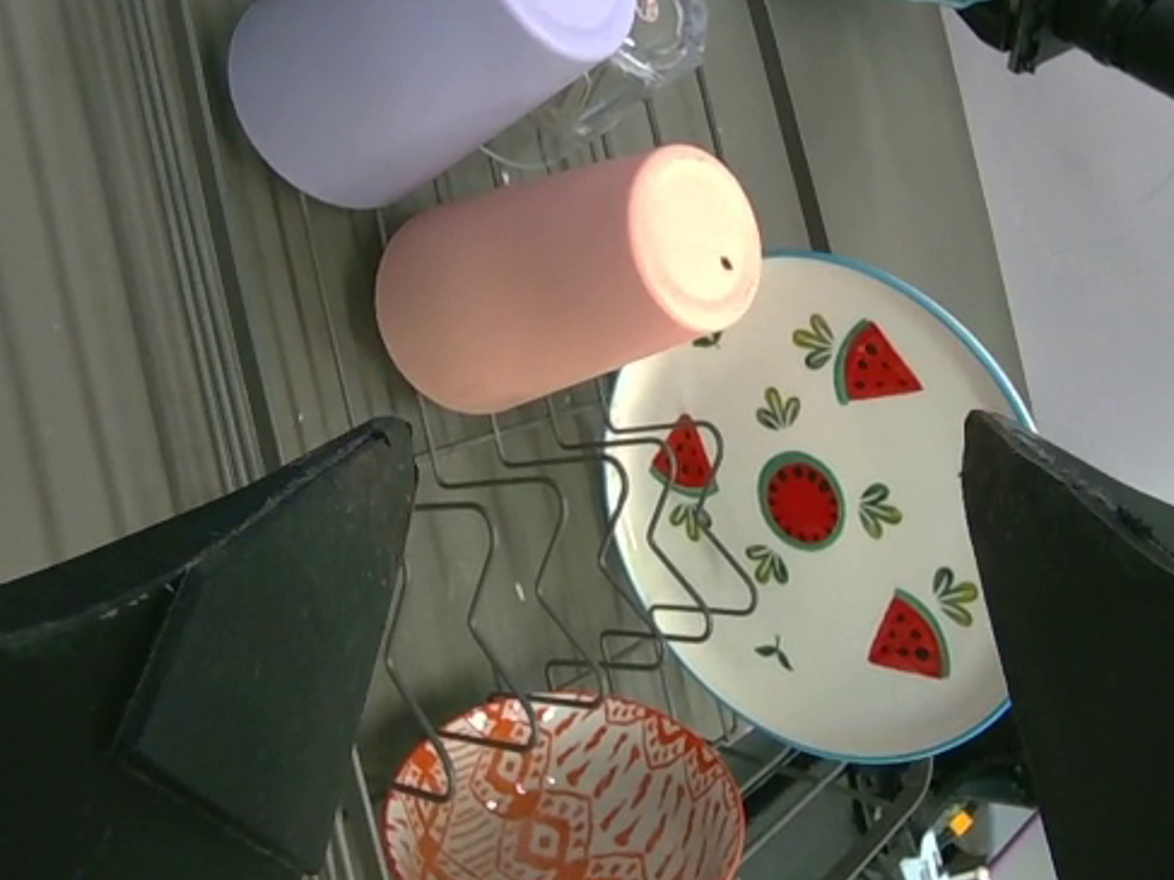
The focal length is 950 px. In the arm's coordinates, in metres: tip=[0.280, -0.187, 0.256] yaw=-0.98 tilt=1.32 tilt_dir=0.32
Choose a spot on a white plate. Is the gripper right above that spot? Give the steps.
White plate: pixel (861, 656)
Where the gripper would land: (165, 536)
Error right in the image ≈ 0.229 m
Error up in the image ≈ -0.038 m
Image right, in the arm's axes = (cos(yaw), sin(yaw)) = (cos(-0.98), sin(-0.98)) = (0.557, -0.830)
Image up, in the arm's axes = (-sin(yaw), cos(yaw)) = (0.830, 0.557)
Move = error right × image right + error up × image up = 0.229 × (0.557, -0.830) + (-0.038) × (0.830, 0.557) = (0.096, -0.211) m
Goal = tip + move = (0.280, -0.187) + (0.096, -0.211) = (0.376, -0.398) m
Distance to move = √(0.096² + (-0.211)²) = 0.232 m
Lined up (within 0.02 m)? 0.232 ≥ 0.02, so no
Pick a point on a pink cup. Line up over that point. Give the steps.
Pink cup: pixel (517, 290)
Where the gripper would land: (165, 536)
Error right in the image ≈ 0.061 m
Error up in the image ≈ 0.076 m
Image right, in the arm's axes = (cos(yaw), sin(yaw)) = (cos(-0.98), sin(-0.98)) = (0.557, -0.830)
Image up, in the arm's axes = (-sin(yaw), cos(yaw)) = (0.830, 0.557)
Move = error right × image right + error up × image up = 0.061 × (0.557, -0.830) + 0.076 × (0.830, 0.557) = (0.097, -0.008) m
Goal = tip + move = (0.280, -0.187) + (0.097, -0.008) = (0.377, -0.195) m
Distance to move = √(0.097² + (-0.008)²) = 0.097 m
Lined up before moving (within 0.02 m)? 0.097 ≥ 0.02, so no
